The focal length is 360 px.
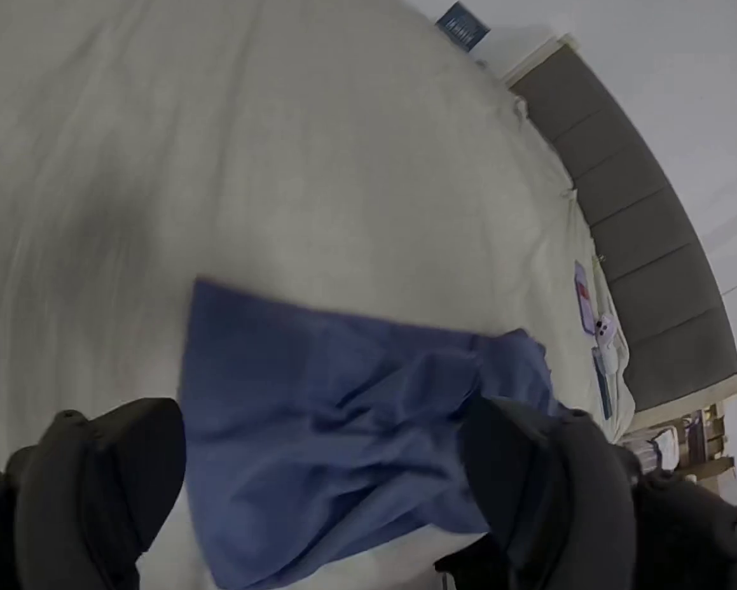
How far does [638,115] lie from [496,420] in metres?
2.050

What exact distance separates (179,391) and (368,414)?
0.124 metres

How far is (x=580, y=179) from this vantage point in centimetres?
86.6

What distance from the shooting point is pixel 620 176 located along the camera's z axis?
77.6cm

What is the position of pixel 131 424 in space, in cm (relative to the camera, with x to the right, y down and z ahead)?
(-5.6, 3.4, 7.2)

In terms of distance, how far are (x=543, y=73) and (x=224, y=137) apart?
119.6cm

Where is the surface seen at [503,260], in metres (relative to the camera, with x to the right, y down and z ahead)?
(0.192, -0.044, 0.492)

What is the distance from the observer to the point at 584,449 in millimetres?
67

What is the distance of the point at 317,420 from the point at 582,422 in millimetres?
171

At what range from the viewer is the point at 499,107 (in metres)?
0.817

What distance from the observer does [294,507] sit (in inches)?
7.50

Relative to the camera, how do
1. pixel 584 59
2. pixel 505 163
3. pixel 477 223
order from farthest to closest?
pixel 584 59
pixel 505 163
pixel 477 223

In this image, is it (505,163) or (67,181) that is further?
(505,163)

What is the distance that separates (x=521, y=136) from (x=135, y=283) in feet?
3.066

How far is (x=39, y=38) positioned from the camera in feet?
0.462

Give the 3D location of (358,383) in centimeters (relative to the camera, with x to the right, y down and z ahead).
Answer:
(-0.6, 6.2, 24.9)

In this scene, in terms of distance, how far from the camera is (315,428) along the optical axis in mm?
215

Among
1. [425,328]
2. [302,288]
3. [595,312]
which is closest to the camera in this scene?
[302,288]

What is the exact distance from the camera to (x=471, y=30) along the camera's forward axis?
957 mm

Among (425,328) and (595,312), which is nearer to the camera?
(425,328)

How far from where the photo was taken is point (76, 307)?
14.4 cm

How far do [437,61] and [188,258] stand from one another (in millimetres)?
731
